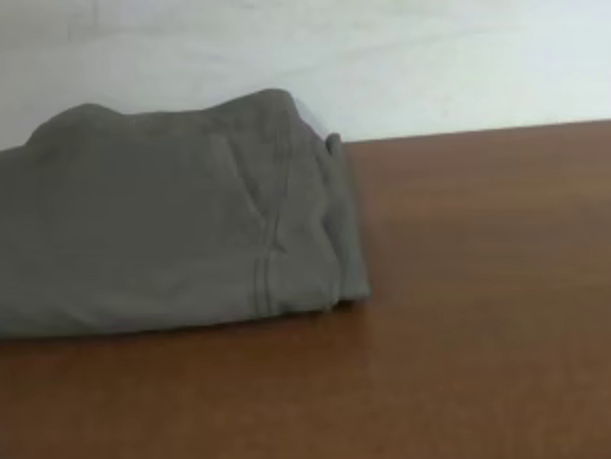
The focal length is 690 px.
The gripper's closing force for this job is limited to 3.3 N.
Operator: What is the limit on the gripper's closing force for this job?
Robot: The closing force is limited to 3.3 N.
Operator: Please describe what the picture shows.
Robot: A folded grey garment with a stitched seam lies on a brown surface, with a whitish area behind it.
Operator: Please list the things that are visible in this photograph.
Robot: Folded cloth, brown surface, whitish background
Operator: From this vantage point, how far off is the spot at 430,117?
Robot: Close to 24.6in.
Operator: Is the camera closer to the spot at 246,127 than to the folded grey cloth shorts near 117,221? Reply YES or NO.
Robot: NO
